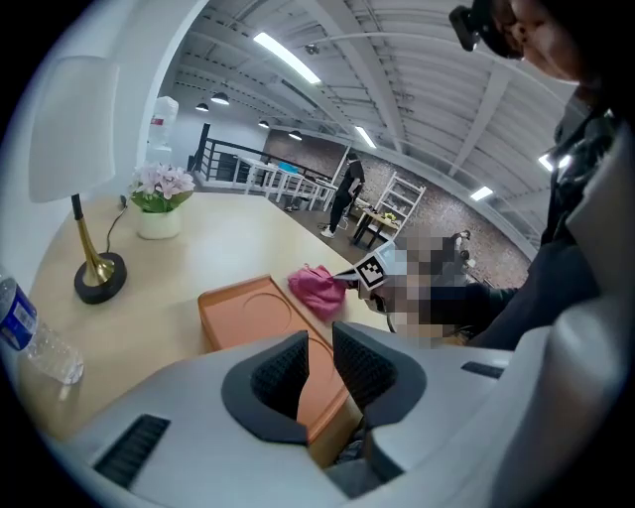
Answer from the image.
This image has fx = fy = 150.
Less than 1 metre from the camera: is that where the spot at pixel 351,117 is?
no
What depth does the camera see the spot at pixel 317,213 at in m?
approximately 4.00 metres
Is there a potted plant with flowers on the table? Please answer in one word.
Yes
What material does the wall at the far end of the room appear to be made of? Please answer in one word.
Brick
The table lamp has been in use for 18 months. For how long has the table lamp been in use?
18 months
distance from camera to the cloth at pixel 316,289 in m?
approximately 0.38 metres
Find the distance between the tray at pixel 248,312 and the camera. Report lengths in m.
approximately 0.22 metres
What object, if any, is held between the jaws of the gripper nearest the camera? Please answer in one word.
Nothing
